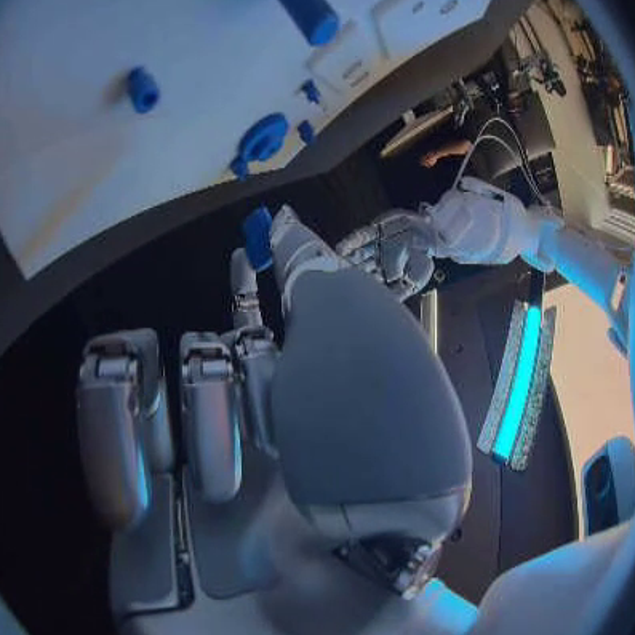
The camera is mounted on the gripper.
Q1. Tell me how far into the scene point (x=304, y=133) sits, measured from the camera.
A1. 25.3 cm

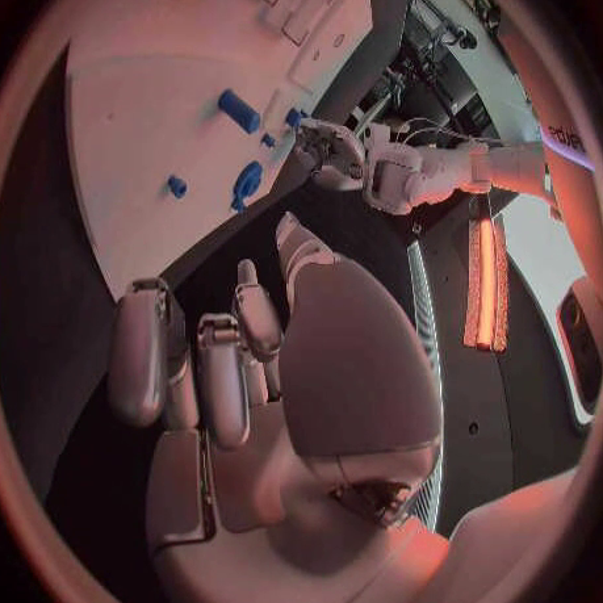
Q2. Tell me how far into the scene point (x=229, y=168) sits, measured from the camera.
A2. 20.3 cm

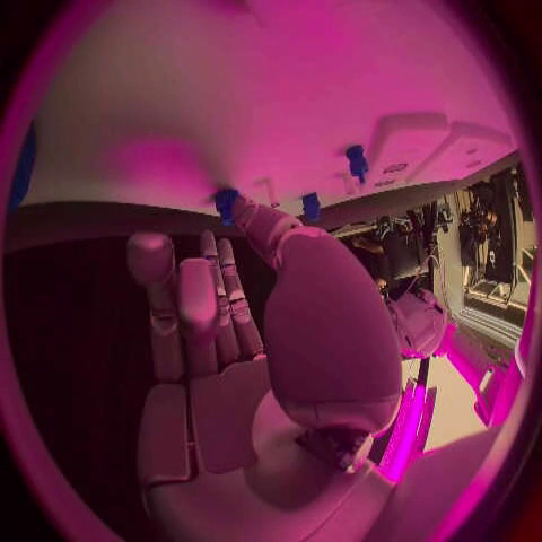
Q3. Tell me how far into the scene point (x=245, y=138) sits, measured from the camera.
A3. 6.8 cm

